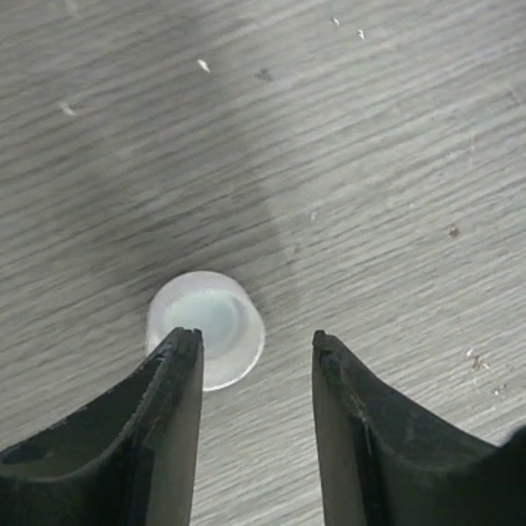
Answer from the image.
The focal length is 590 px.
Q1. Is the pointing axis of your fingers within 0.032 m of the small round white plastic cap?
A1. Yep

